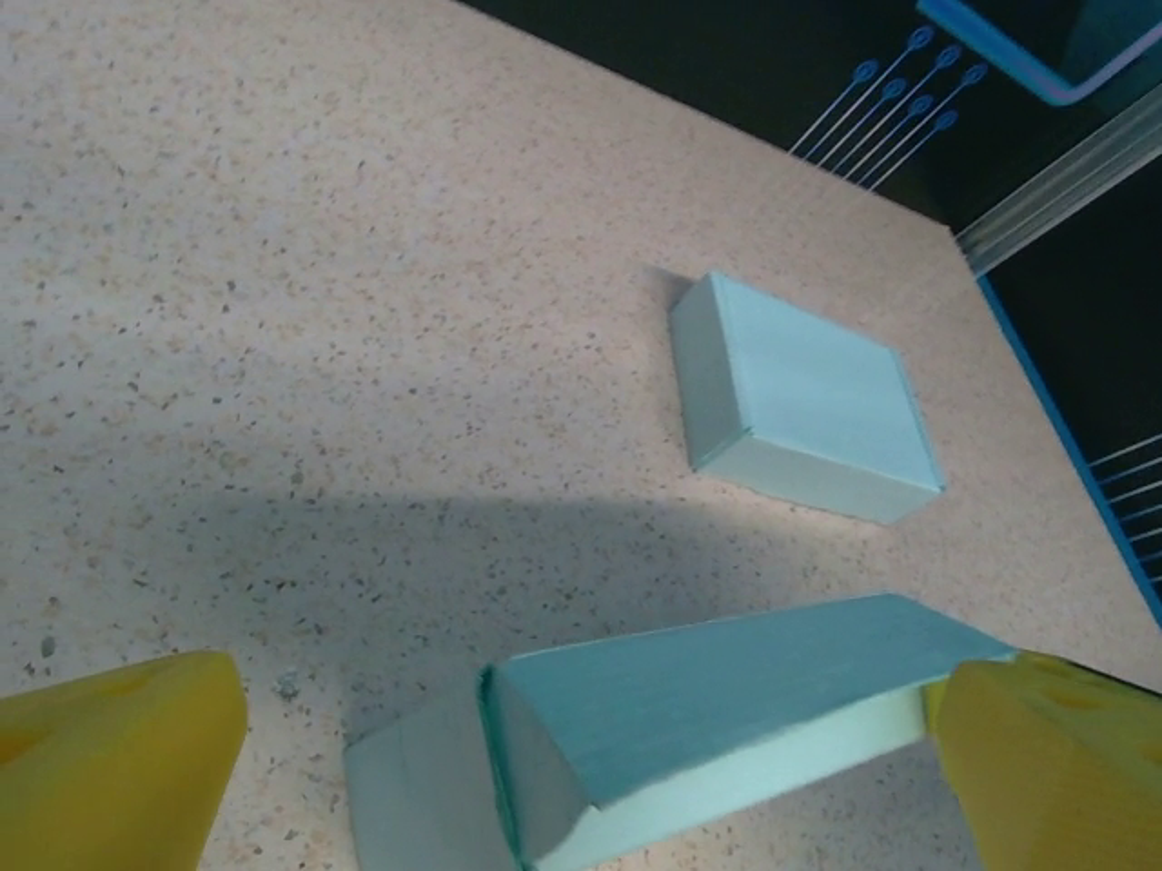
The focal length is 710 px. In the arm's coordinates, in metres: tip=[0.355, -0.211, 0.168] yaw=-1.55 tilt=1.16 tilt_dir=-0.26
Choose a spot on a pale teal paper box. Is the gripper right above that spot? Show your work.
Pale teal paper box: at (801, 412)
Spot straight below the gripper: (301, 814)
Gap right in the picture ≈ 0.194 m
Gap up in the picture ≈ 0.191 m
Picture right, in the arm's axes = (cos(yaw), sin(yaw)) = (cos(-1.55), sin(-1.55)) = (0.021, -1.000)
Picture up, in the arm's axes = (-sin(yaw), cos(yaw)) = (1.000, 0.021)
Move = gap right × picture right + gap up × picture up = 0.194 × (0.021, -1.000) + 0.191 × (1.000, 0.021) = (0.195, -0.190) m
Goal = tip + move = (0.355, -0.211) + (0.195, -0.190) = (0.550, -0.401) m
Length of the move = √(0.195² + (-0.190)²) = 0.272 m
Lined up (within 0.02 m)? 0.272 ≥ 0.02, so no
